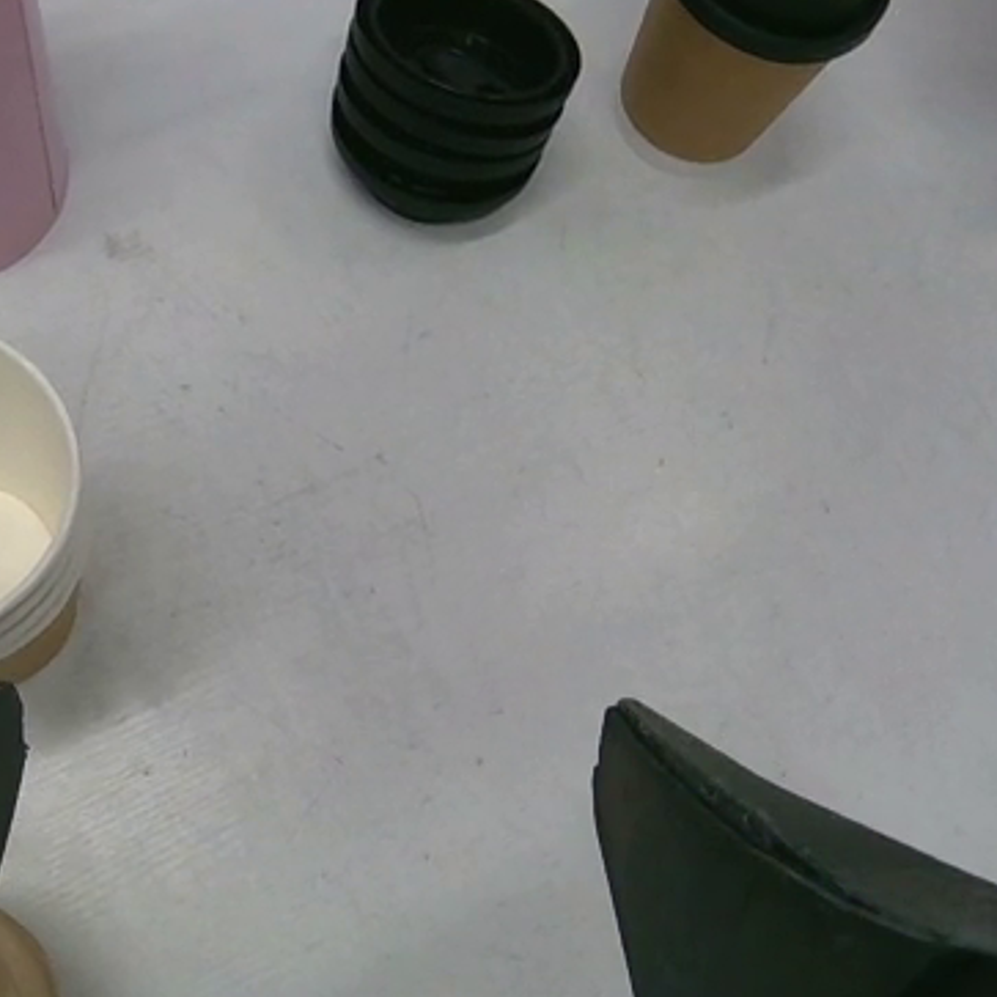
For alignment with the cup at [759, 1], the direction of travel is right.
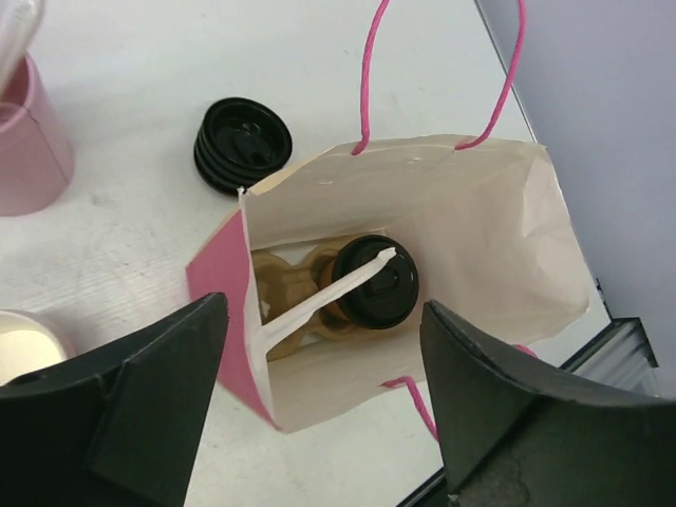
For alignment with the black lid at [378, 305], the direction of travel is right.
